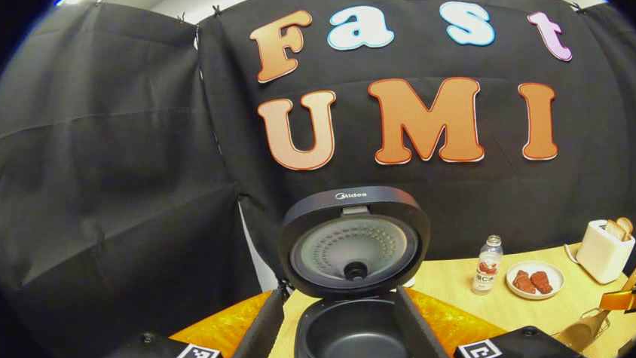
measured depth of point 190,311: 69.7 cm
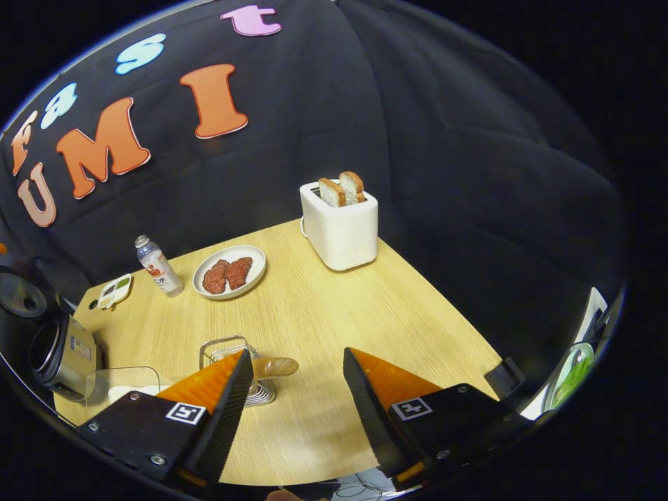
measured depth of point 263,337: 35.7 cm
